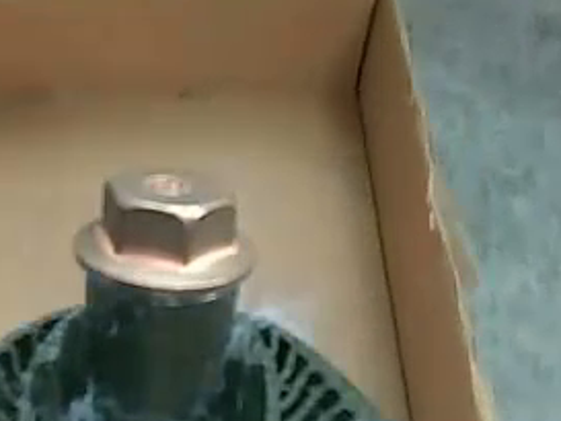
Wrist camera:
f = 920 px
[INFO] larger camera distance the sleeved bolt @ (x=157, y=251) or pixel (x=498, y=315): pixel (x=498, y=315)
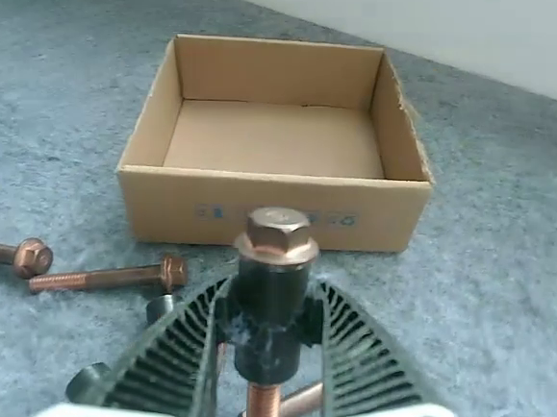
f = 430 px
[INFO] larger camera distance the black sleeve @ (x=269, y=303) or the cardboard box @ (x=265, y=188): cardboard box
